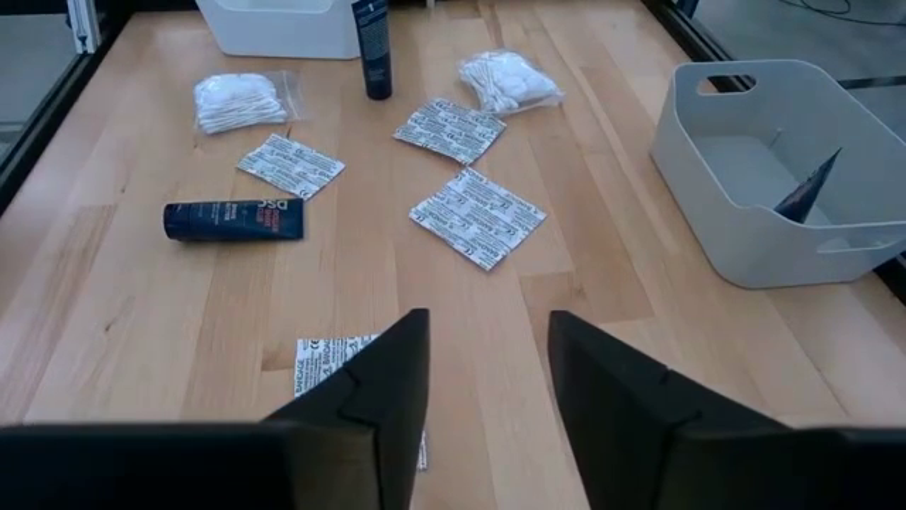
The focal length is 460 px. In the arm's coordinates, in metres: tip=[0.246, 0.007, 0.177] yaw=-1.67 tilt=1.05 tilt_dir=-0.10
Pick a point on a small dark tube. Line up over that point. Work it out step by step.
Small dark tube: at (244, 220)
Where the gripper would land: (468, 504)
Offset right in the image ≈ -0.175 m
Offset up in the image ≈ 0.199 m
Image right, in the arm's axes = (cos(yaw), sin(yaw)) = (cos(-1.67), sin(-1.67)) = (-0.099, -0.995)
Image up, in the arm's axes = (-sin(yaw), cos(yaw)) = (0.995, -0.099)
Move = offset right × image right + offset up × image up = -0.175 × (-0.099, -0.995) + 0.199 × (0.995, -0.099) = (0.215, 0.154) m
Target = tip + move = (0.246, 0.007) + (0.215, 0.154) = (0.461, 0.161) m
Length of the move = √(0.215² + 0.154²) = 0.264 m
Lined up to begin with (within 0.02 m)? 0.264 ≥ 0.02, so no
